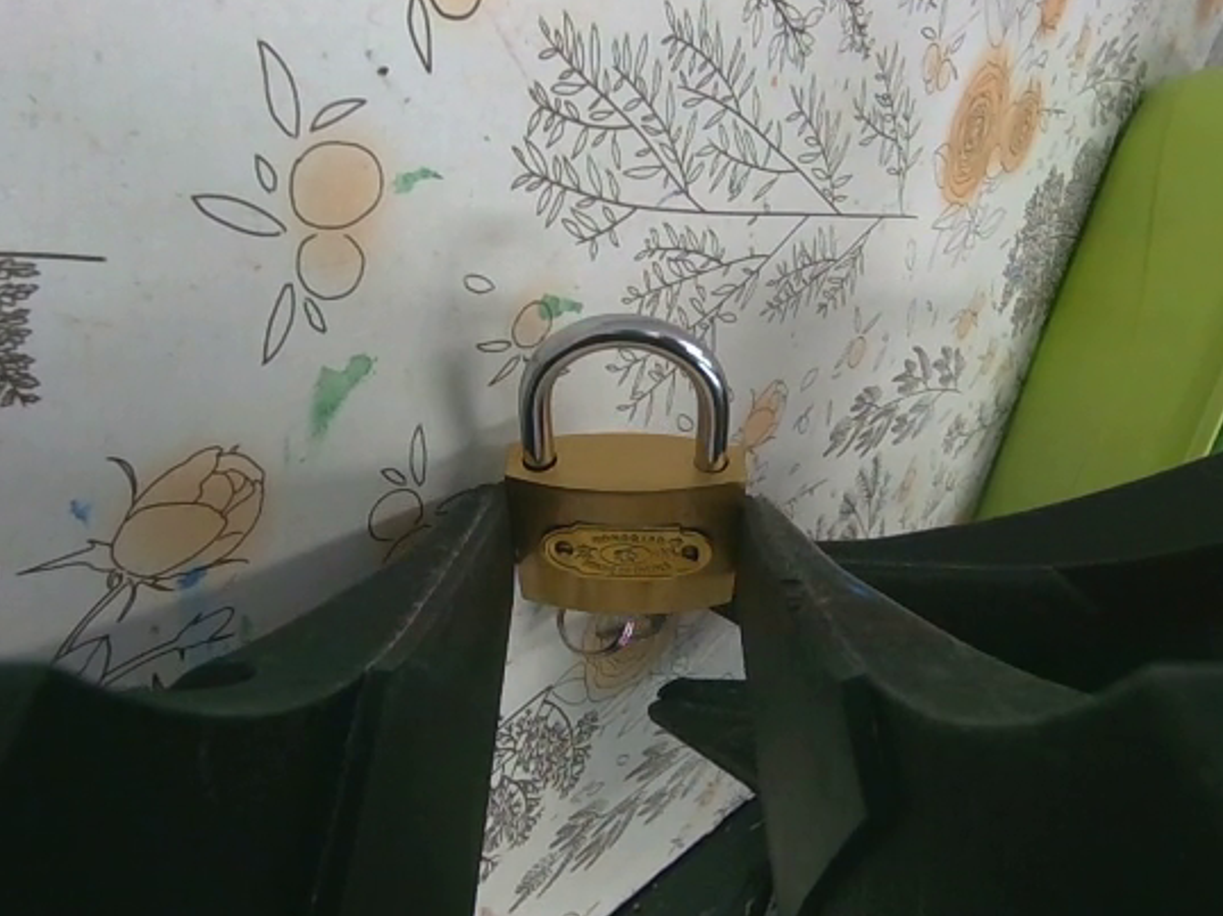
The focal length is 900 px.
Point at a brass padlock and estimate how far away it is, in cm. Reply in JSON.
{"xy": [628, 517], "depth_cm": 13.3}
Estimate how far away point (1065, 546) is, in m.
0.180
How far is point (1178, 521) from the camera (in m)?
0.176
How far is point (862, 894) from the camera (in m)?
0.067
